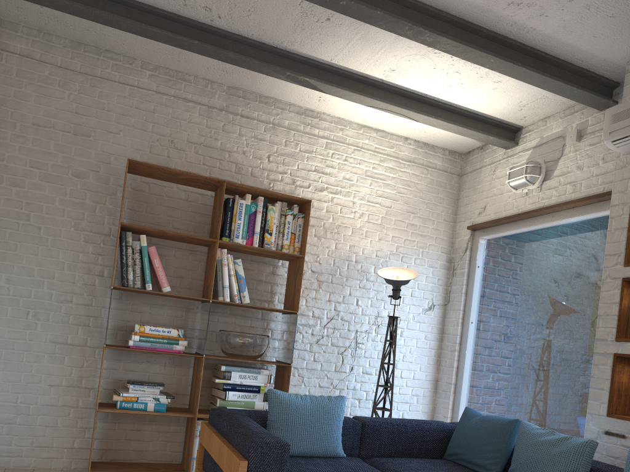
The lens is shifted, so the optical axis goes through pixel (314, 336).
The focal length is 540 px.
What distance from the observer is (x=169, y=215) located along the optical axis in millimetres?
4053

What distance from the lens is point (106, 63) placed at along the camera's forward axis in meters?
3.86

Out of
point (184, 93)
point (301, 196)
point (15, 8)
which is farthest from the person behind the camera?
point (301, 196)

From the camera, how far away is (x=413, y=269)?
486cm

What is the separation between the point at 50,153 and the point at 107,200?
18.4 inches

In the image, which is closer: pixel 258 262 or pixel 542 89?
pixel 542 89

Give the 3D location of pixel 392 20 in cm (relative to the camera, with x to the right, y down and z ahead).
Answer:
(42, -171, 290)

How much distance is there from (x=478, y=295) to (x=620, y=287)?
1639 mm

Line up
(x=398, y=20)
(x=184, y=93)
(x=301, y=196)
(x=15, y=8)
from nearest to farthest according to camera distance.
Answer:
1. (x=398, y=20)
2. (x=15, y=8)
3. (x=184, y=93)
4. (x=301, y=196)

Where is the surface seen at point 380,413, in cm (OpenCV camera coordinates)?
(58, 70, 478)

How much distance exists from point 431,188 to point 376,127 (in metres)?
0.74

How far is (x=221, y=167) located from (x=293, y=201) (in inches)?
25.2

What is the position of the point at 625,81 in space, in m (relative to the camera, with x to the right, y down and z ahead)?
(1.89, -1.55, 3.26)

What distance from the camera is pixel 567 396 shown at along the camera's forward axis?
12.2 feet

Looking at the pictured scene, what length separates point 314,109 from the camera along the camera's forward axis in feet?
14.6

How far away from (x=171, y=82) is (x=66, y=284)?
5.59ft

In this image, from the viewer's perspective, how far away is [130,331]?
3885mm

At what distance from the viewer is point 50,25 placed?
143 inches

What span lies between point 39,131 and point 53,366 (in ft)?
5.37

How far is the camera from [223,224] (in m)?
3.90

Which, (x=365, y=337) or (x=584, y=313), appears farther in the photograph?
(x=365, y=337)

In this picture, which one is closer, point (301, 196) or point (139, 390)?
point (139, 390)

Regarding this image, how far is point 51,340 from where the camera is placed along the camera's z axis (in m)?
3.78
